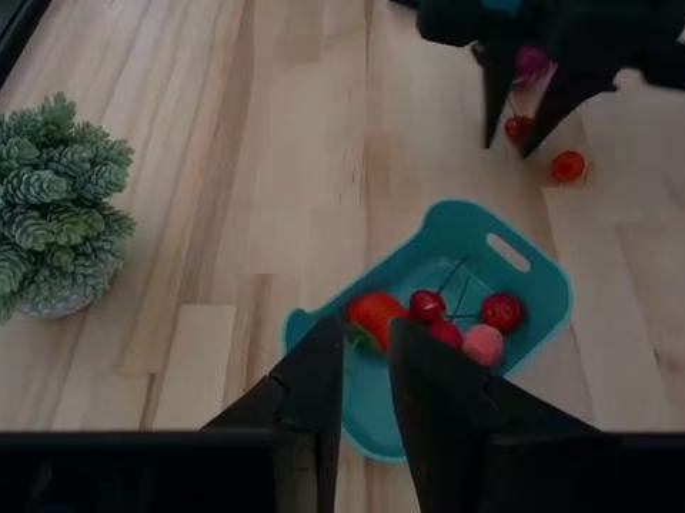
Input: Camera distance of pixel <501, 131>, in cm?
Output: That's 40.6 cm.
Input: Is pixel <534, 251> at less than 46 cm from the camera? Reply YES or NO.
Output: YES
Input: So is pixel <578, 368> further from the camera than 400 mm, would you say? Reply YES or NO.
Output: NO
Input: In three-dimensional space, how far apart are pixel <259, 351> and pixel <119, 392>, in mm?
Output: About 96 mm, straight-line.
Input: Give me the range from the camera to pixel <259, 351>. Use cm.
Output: The camera is 31.0 cm from pixel <259, 351>.
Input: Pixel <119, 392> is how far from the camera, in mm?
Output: Somewhere near 297 mm.
